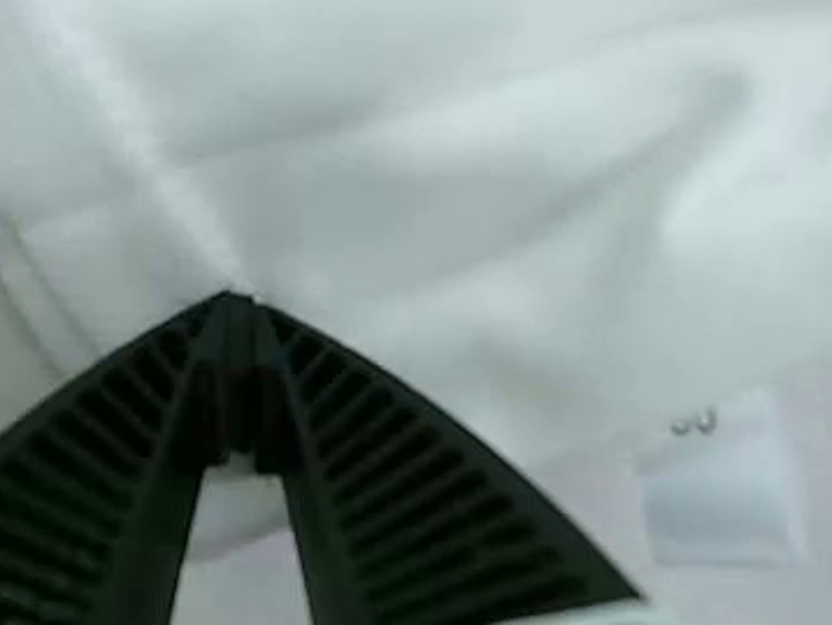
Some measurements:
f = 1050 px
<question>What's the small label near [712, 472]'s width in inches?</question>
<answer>roughly 0.7 inches</answer>
